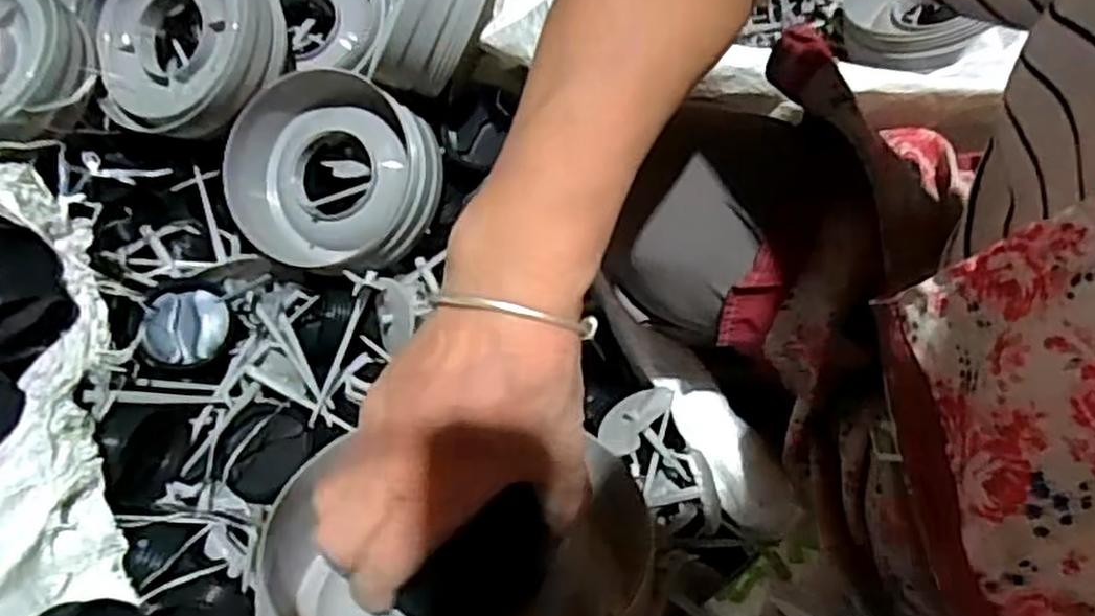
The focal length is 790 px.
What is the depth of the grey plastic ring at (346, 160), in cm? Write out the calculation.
Edge pixels: (221, 171), (444, 171)
Real size ~ 18.0 cm
Size in the image = 444 - 221 = 223 px
Distance = focal length * real size / size in the image = 790 * 18.0 / 223 = 63.8 cm
